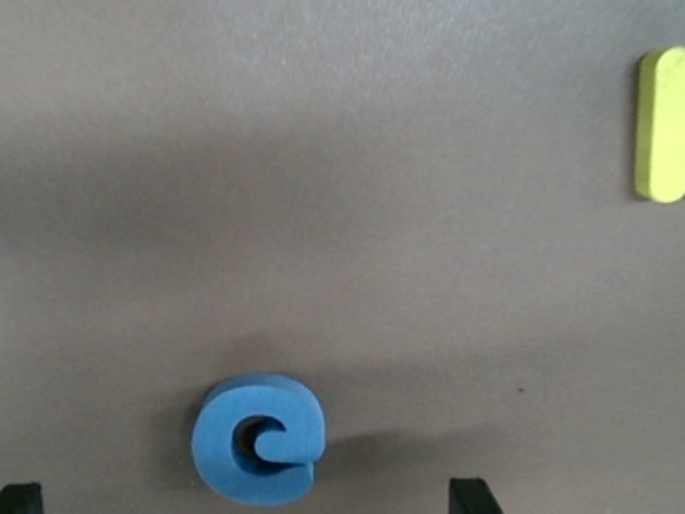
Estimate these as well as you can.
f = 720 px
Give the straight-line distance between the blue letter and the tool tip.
1.3 cm
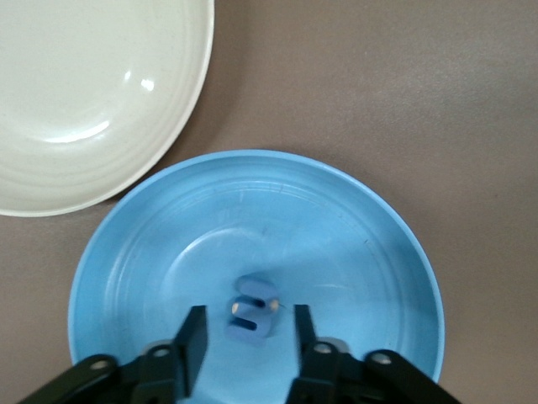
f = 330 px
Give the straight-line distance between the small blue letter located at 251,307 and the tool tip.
1.9 cm
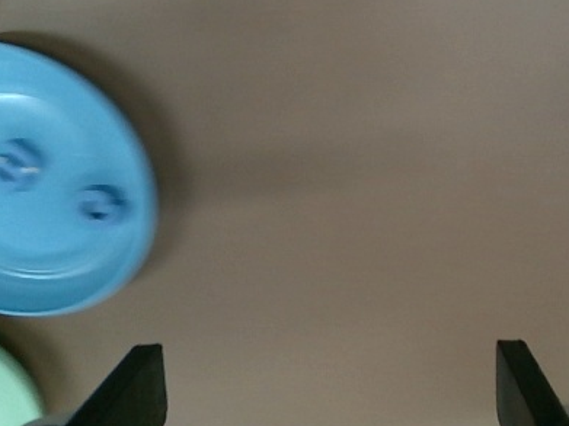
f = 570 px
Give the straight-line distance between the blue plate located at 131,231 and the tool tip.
27.1 cm
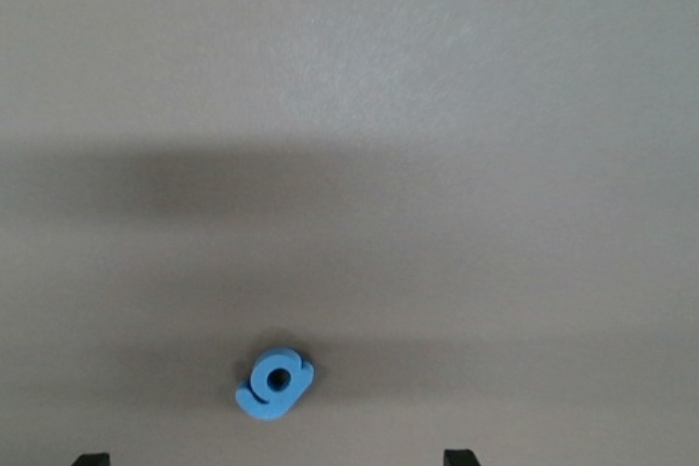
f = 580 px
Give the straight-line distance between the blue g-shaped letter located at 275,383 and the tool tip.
9.1 cm
